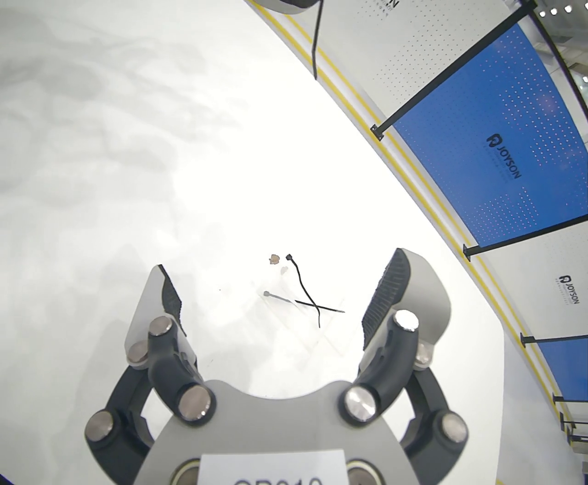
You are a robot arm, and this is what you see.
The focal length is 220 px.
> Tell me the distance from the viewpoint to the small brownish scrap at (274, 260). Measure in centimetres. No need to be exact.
24 centimetres
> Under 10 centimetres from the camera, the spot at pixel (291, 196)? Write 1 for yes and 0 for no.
0
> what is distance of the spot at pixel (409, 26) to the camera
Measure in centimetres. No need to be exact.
123 centimetres
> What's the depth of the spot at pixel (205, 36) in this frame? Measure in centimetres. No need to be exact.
30 centimetres
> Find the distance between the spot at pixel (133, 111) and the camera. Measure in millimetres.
212 millimetres
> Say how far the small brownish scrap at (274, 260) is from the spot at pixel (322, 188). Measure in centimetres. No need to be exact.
14 centimetres
